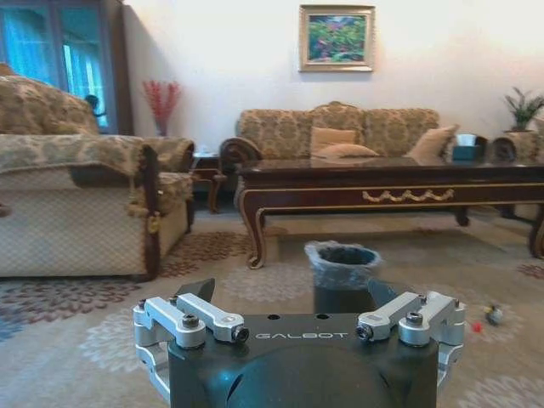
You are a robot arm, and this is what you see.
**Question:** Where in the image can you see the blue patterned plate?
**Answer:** not in frame

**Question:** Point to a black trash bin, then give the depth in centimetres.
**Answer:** [342, 276], 103 centimetres

